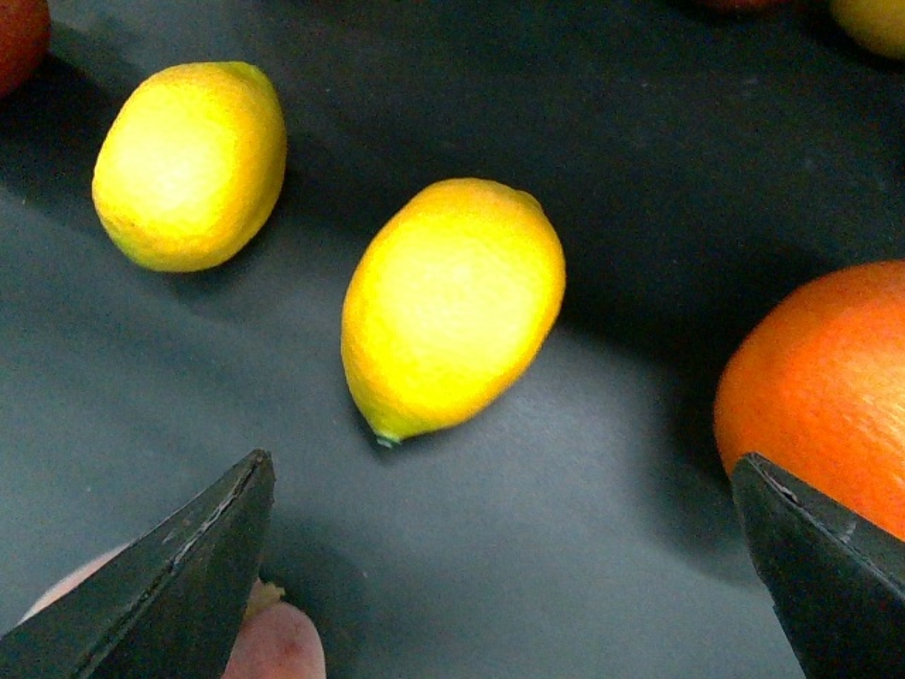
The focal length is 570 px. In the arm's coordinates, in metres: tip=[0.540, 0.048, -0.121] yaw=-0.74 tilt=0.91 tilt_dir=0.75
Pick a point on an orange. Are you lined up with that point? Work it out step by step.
Orange: pixel (820, 398)
Where the gripper would land, going straight down: (443, 520)
Gap right in the image ≈ 0.084 m
Gap up in the image ≈ 0.024 m
Image right, in the arm's axes = (cos(yaw), sin(yaw)) = (cos(-0.74), sin(-0.74)) = (0.738, -0.674)
Image up, in the arm's axes = (-sin(yaw), cos(yaw)) = (0.674, 0.738)
Move = gap right × image right + gap up × image up = 0.084 × (0.738, -0.674) + 0.024 × (0.674, 0.738) = (0.078, -0.039) m
Target = tip + move = (0.540, 0.048) + (0.078, -0.039) = (0.618, 0.009) m
Distance to move = √(0.078² + (-0.039)²) = 0.087 m
Lined up (within 0.02 m)? 0.087 ≥ 0.02, so no
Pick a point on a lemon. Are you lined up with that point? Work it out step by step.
Lemon: pixel (453, 303)
Where the gripper would land, going straight down: (443, 520)
Gap right in the image ≈ -0.005 m
Gap up in the image ≈ 0.051 m
Image right, in the arm's axes = (cos(yaw), sin(yaw)) = (cos(-0.74), sin(-0.74)) = (0.738, -0.674)
Image up, in the arm's axes = (-sin(yaw), cos(yaw)) = (0.674, 0.738)
Move = gap right × image right + gap up × image up = -0.005 × (0.738, -0.674) + 0.051 × (0.674, 0.738) = (0.031, 0.041) m
Target = tip + move = (0.540, 0.048) + (0.031, 0.041) = (0.571, 0.089) m
Distance to move = √(0.031² + 0.041²) = 0.051 m
Lined up (within 0.02 m)? 0.051 ≥ 0.02, so no
